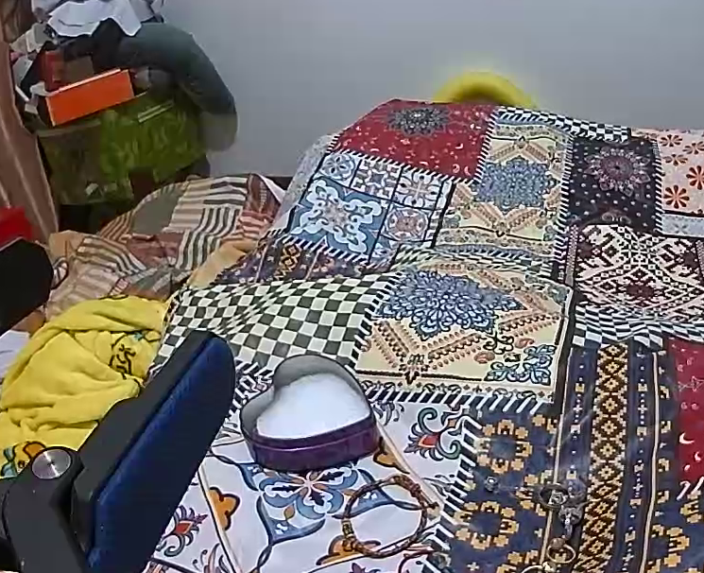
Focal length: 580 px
Q: Which is closer to the camera if you compare the patchwork quilt at pixel <541, 309> and the heart-shaped tin at pixel <312, 418>?
A: The heart-shaped tin.
Q: Which is the far one, the crumpled yellow blanket at pixel <69, 394> or point <403, 60>?
A: Point <403, 60>.
Q: Where along the depth axis is point <11, 135>, counting from the camera?
A: 1.73 meters.
